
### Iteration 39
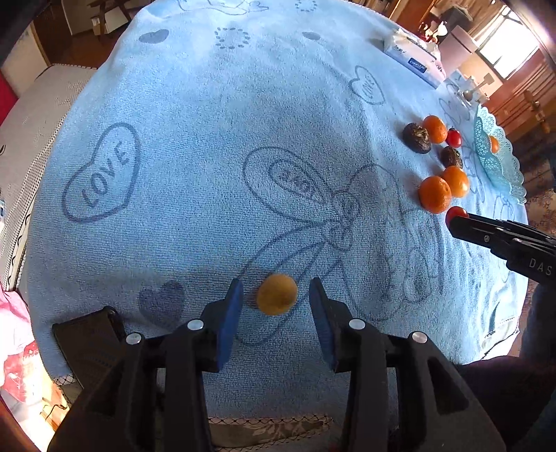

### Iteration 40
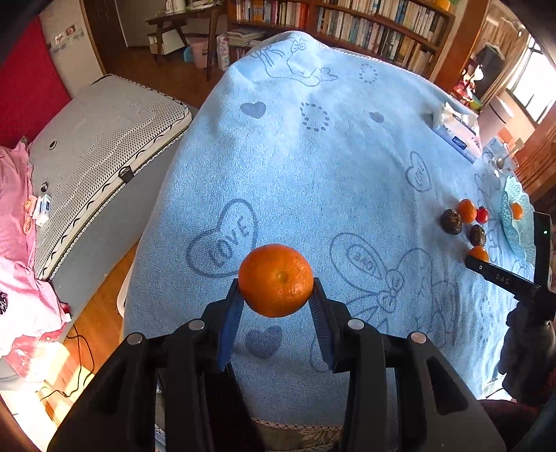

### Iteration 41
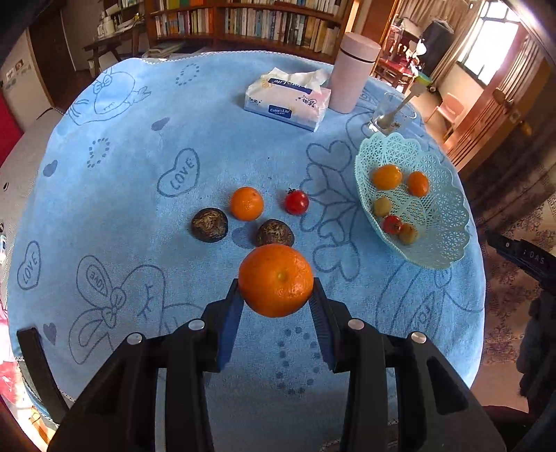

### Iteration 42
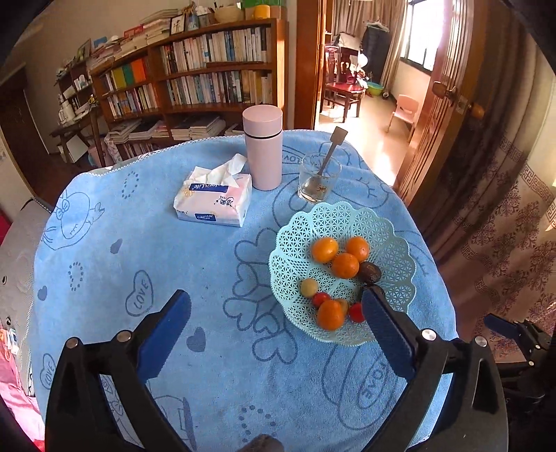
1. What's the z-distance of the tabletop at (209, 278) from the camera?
roughly 31.5 centimeters
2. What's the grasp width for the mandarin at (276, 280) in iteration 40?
roughly 4.0 centimeters
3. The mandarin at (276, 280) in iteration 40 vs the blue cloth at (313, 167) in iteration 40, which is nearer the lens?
the mandarin
